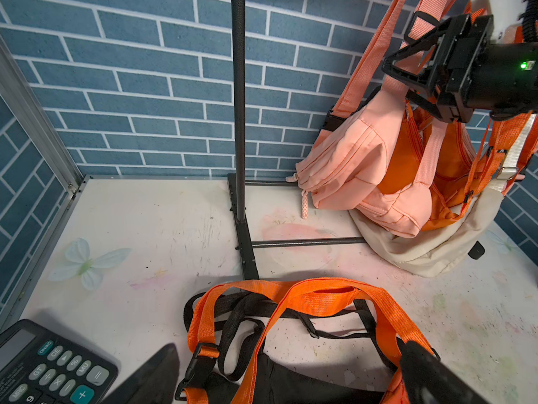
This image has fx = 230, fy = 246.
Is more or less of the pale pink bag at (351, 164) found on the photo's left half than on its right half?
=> less
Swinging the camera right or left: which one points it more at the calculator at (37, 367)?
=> left
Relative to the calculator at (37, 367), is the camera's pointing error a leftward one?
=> no
